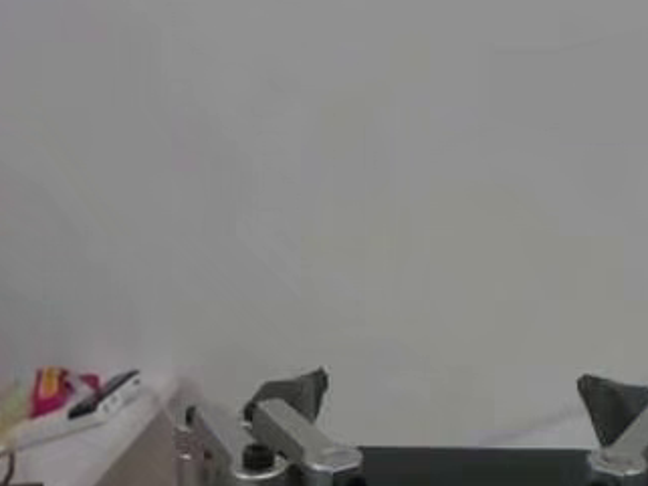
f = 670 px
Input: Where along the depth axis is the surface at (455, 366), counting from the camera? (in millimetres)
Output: Approximately 713 millimetres.
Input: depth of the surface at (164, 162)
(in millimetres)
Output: Roughly 723 millimetres.
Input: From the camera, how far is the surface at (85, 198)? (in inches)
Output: Around 29.5 inches.
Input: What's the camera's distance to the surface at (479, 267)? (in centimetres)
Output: That's 68.3 centimetres.
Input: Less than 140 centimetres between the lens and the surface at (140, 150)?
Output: Yes
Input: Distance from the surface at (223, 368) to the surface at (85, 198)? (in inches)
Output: Roughly 9.2 inches in a straight line.
